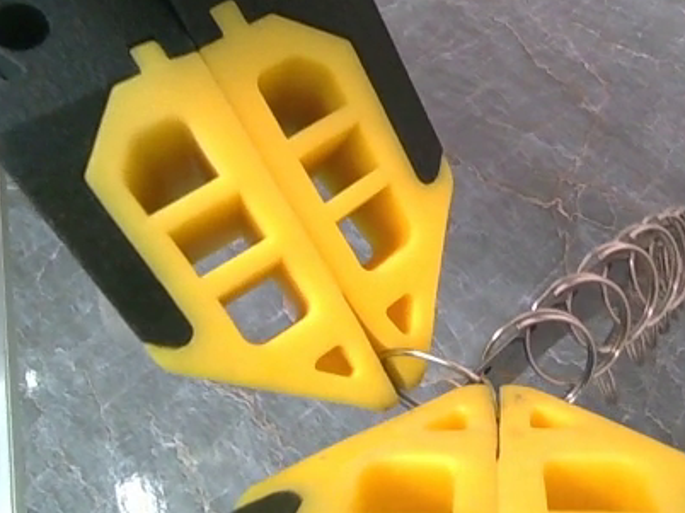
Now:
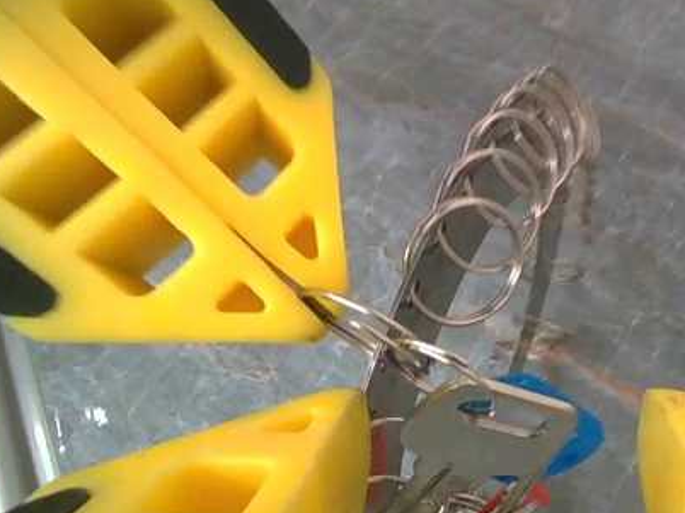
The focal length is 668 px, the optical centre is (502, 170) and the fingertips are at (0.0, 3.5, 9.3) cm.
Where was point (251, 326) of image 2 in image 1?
[340, 388]
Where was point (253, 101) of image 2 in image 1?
[387, 187]
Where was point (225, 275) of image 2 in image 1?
[330, 338]
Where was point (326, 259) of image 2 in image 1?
[416, 335]
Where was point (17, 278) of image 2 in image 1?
[165, 312]
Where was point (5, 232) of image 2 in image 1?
[166, 270]
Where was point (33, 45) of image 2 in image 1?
[229, 110]
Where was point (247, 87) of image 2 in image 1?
[386, 175]
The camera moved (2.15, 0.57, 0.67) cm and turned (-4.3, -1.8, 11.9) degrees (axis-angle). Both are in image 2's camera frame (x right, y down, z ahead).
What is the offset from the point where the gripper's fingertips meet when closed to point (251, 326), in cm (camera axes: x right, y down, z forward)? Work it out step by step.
Match in image 1: (340, 388)
Lens distortion: small
Without the rotation = (340, 388) rotated by (4.3, 1.8, -11.9) degrees = (407, 358)
Disparity in x = 407 − 251 = 156 px
Pixels from centre = 407 − 502 = -95 px
Depth = (focal length × move right − pixels from centre × move ahead) / disparity = (668 × 2.15 − (-95) × 0.67) / 156 = (1436.2 − (-63.65)) / 156 = 1499.85 / 156 = 9.6 cm
Right of the camera = (x − centre x) × depth / focal length = (251 − 502) × 9.6 / 668 = -3.6 cm
Down from the camera = (y − centre y) × depth / focal length = (326 − 170) × 9.6 / 668 = 2.2 cm
Offset = (right, down, depth) − fingertips = (-3.6, 2.2, 9.6) − (0.0, 3.5, 9.3) = (-3.6, -1.3, 0.3) cm
Would the fingertips close on that exact spot? maybe
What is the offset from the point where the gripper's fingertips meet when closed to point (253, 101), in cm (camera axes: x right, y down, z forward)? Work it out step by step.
Match in image 1: (387, 187)
Lens distortion: small
Without the rotation = (387, 187) rotated by (4.3, 1.8, -11.9) degrees = (409, 158)
Disparity in x = 409 − 253 = 156 px
Pixels from centre = 409 − 502 = -93 px
Depth = (focal length × move right − pixels from centre × move ahead) / disparity = (668 × 2.15 − (-93) × 0.67) / 156 = (1436.2 − (-62.31)) / 156 = 1498.51 / 156 = 9.6 cm
Right of the camera = (x − centre x) × depth / focal length = (253 − 502) × 9.6 / 668 = -3.6 cm
Down from the camera = (y − centre y) × depth / focal length = (101 − 170) × 9.6 / 668 = -1.0 cm
Offset = (right, down, depth) − fingertips = (-3.6, -1.0, 9.6) − (0.0, 3.5, 9.3) = (-3.6, -4.5, 0.3) cm
Would the fingertips close on that exact spot? no
